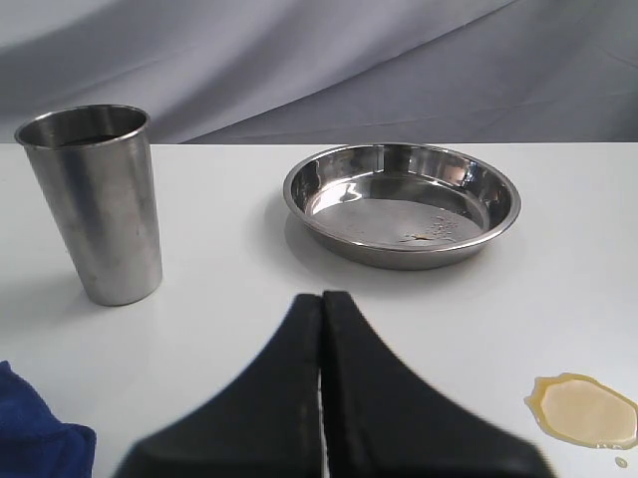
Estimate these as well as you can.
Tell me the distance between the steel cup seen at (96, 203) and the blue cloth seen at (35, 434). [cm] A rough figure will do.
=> 14 cm
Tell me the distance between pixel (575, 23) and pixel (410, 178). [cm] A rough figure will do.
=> 56 cm
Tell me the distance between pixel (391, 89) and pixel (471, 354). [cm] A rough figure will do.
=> 69 cm
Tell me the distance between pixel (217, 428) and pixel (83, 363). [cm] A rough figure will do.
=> 34 cm
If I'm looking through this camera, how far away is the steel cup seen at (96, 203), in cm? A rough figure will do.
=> 34 cm
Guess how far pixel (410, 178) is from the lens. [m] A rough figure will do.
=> 0.56 m
